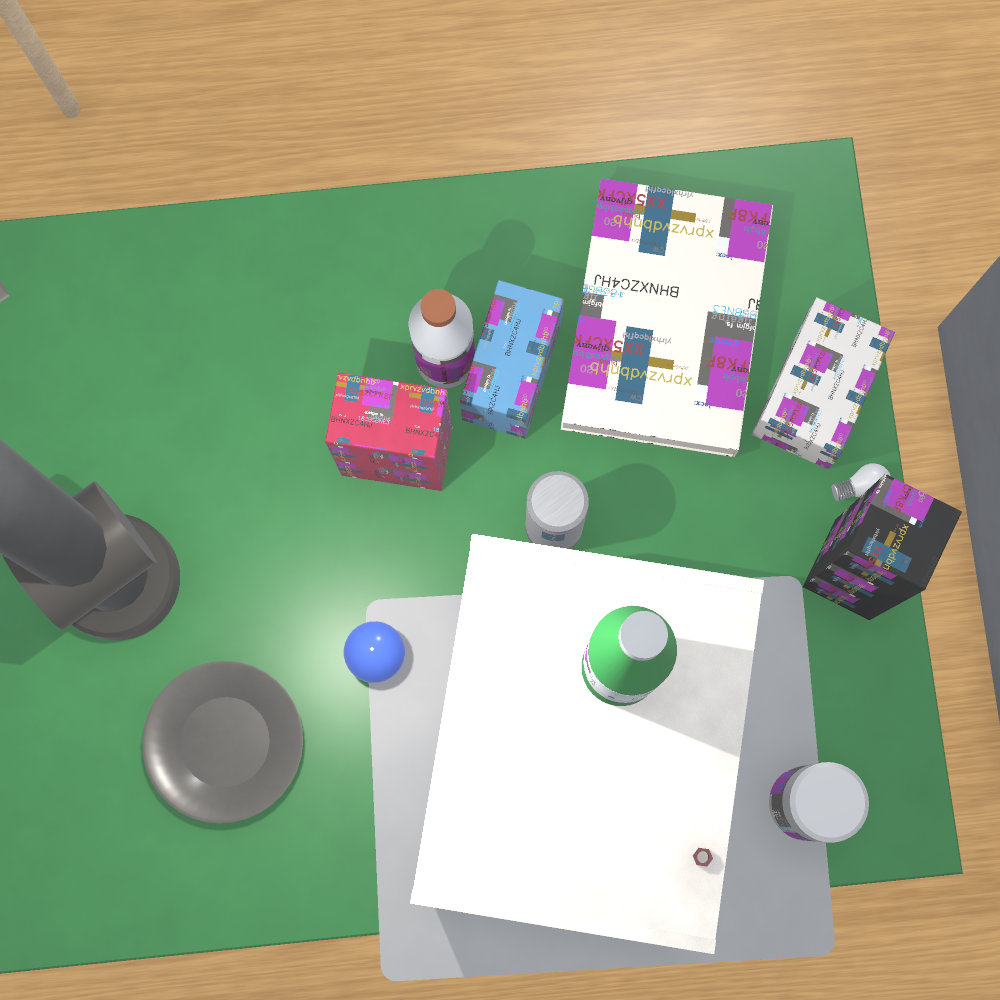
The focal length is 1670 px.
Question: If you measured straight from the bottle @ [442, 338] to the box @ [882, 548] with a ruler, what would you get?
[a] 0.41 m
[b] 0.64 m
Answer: [a]

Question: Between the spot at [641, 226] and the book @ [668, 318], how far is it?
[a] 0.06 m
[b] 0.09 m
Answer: [b]

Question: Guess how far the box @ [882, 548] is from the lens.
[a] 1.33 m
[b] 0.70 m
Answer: [a]

